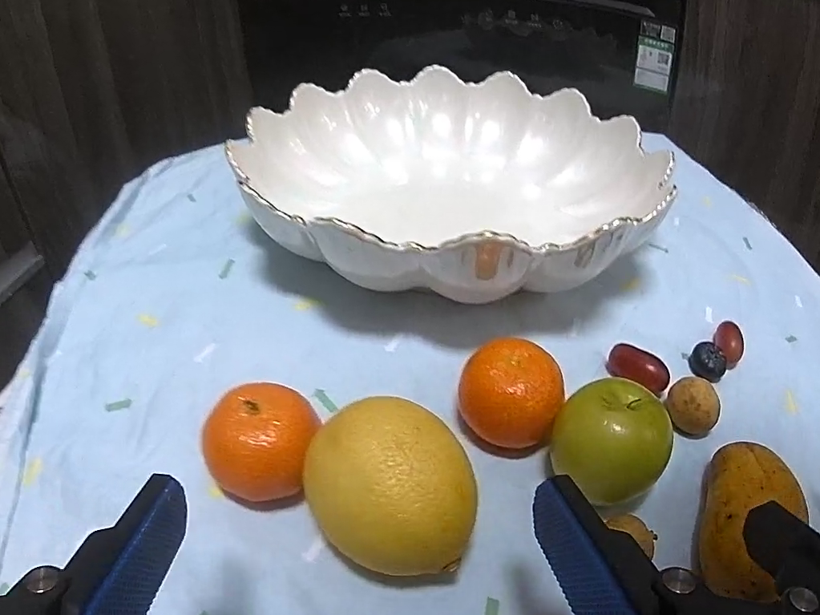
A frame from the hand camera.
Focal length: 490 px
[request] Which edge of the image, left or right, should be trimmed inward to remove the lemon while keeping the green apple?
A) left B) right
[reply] A)
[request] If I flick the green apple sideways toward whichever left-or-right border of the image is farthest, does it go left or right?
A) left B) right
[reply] A)
